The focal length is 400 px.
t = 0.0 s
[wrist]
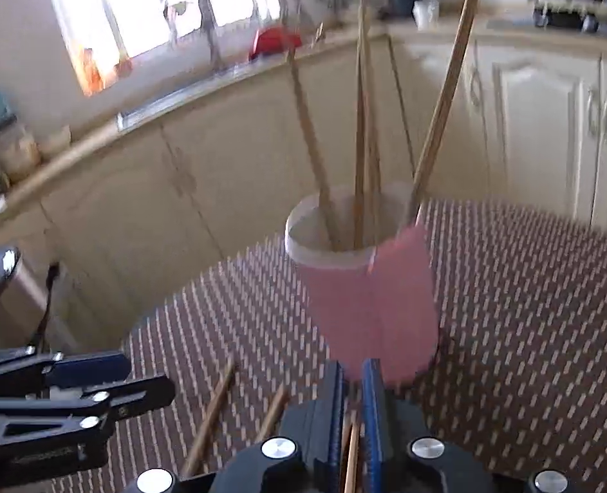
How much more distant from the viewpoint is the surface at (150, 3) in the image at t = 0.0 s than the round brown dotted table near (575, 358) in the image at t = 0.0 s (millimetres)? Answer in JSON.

{"value_mm": 1213}

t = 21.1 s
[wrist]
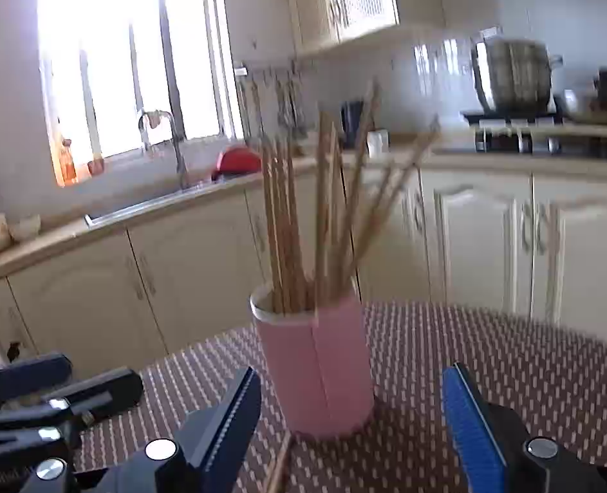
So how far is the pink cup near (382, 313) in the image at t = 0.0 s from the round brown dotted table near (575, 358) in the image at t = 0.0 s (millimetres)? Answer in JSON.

{"value_mm": 141}

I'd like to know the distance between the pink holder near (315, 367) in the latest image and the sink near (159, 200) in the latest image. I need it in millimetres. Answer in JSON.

{"value_mm": 1126}

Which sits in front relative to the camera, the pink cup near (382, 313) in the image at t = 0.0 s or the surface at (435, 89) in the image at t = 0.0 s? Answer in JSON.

{"value": "pink cup near (382, 313) in the image at t = 0.0 s"}

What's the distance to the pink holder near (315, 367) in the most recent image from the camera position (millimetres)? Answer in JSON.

{"value_mm": 261}

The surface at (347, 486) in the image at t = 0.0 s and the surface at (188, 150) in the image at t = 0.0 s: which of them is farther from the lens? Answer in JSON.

{"value": "surface at (188, 150) in the image at t = 0.0 s"}

